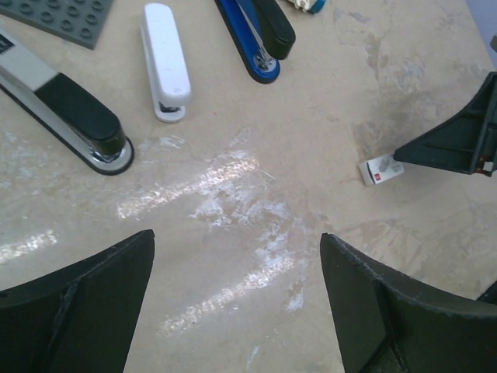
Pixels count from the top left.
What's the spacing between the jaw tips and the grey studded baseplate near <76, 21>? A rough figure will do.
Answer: 11 inches.
